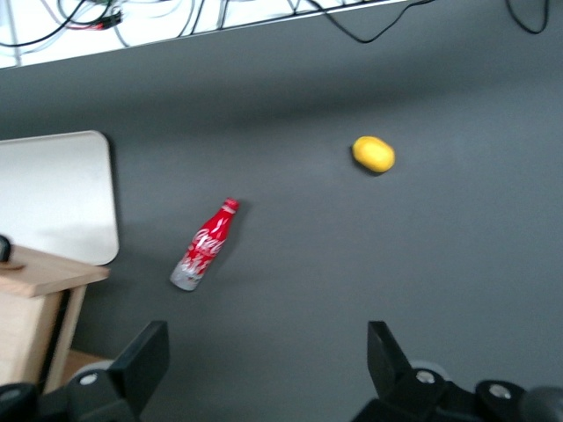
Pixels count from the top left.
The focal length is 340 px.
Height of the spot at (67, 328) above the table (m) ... 0.218
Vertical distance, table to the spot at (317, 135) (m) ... 0.000
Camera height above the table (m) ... 0.679
